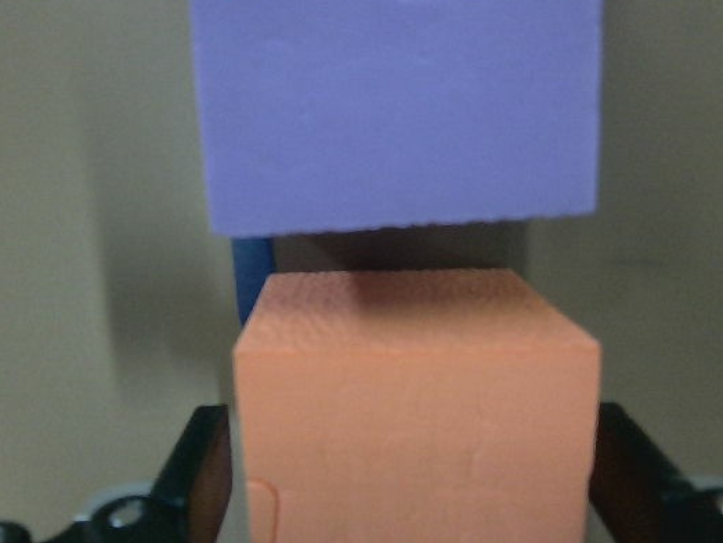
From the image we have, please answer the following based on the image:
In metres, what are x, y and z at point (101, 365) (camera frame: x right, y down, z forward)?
(-0.063, 0.023, 0.154)

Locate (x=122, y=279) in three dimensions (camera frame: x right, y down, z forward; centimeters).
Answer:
(-5.7, 0.2, 15.1)

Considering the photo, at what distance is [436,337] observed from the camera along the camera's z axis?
0.365 ft

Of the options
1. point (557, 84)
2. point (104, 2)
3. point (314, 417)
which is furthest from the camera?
point (104, 2)

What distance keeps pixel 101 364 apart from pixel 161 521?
6.7cm

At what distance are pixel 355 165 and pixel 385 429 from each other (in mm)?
46

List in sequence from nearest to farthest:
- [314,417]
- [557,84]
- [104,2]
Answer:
[557,84]
[314,417]
[104,2]

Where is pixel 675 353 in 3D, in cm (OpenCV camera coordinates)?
(7.6, 2.0, 15.7)

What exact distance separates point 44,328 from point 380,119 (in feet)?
0.35

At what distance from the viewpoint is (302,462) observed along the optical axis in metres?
0.11

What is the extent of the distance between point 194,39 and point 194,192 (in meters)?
0.07

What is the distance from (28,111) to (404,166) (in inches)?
3.95

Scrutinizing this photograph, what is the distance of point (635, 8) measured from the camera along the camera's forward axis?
0.14m

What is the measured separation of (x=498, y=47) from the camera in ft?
0.29

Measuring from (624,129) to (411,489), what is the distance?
0.310ft

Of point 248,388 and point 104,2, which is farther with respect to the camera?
point 104,2

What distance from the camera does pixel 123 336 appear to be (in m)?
0.15

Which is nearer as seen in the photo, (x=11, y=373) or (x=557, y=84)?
(x=557, y=84)

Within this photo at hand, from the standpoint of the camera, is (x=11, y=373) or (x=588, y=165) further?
(x=11, y=373)

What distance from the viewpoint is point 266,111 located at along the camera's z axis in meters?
0.09

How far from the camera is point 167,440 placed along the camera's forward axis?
6.19 inches

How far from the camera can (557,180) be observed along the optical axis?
9.0 cm

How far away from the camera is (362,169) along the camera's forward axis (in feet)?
0.30
